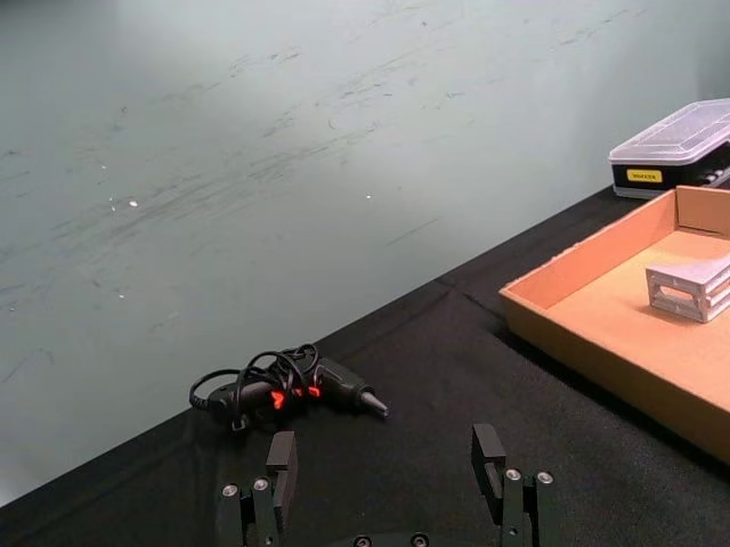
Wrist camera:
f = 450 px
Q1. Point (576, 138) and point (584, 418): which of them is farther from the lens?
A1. point (576, 138)

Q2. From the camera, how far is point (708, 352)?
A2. 276 mm

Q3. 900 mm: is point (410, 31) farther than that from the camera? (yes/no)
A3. no

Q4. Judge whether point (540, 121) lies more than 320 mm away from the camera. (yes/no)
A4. yes

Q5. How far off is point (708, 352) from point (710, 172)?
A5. 252 mm

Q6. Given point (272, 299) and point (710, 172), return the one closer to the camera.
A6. point (710, 172)

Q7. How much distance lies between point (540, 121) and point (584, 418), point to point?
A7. 645 mm

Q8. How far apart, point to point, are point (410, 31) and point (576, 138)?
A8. 373 mm

